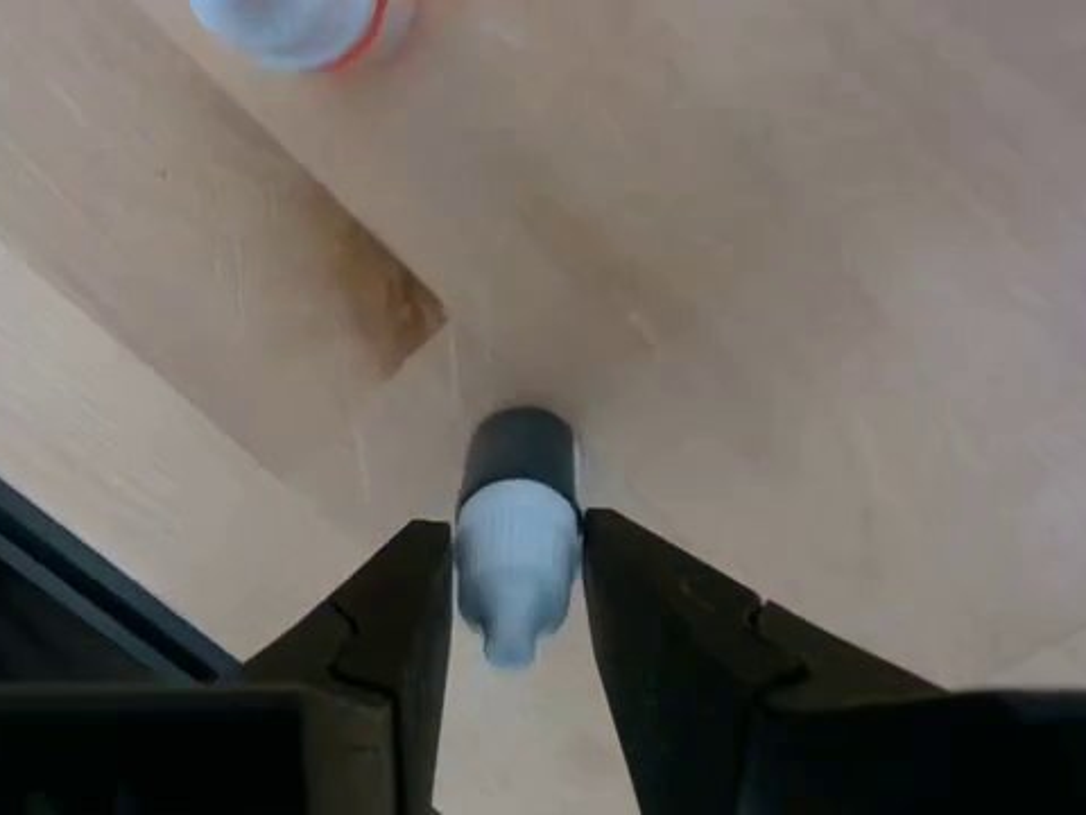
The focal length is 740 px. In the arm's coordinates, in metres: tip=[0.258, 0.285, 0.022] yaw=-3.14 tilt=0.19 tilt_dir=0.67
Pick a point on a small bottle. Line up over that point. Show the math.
Small bottle: at (516, 542)
Where the gripper would land: (517, 535)
Error right in the picture: about 0.000 m
Error up in the picture: about 0.009 m
Picture right, in the arm's axes = (cos(yaw), sin(yaw)) = (cos(-3.14), sin(-3.14)) = (-1.000, -0.002)
Picture up, in the arm's axes = (-sin(yaw), cos(yaw)) = (0.002, -1.000)
Move = error right * picture right + error up * picture up = 0.000 * (-1.000, -0.002) + 0.009 * (0.002, -1.000) = (0.000, -0.009) m
Target = tip + move = (0.258, 0.285) + (0.000, -0.009) = (0.258, 0.276) m
Distance to move = sqrt(0.000^2 + (-0.009)^2) = 0.009 m
Lined up already (within 0.02 m)? 0.009 < 0.02, so yes
